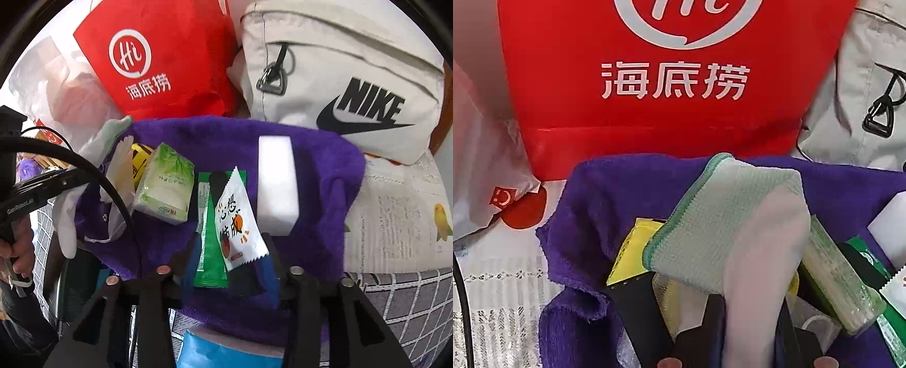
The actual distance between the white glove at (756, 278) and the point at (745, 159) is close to 15 cm.
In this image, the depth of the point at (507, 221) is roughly 22 cm.
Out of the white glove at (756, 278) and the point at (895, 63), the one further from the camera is the point at (895, 63).
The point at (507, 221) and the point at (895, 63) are 35 cm apart.
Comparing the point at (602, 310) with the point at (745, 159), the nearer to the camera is the point at (602, 310).
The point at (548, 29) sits 16 cm from the camera.
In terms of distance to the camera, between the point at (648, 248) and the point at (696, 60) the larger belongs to the point at (696, 60).
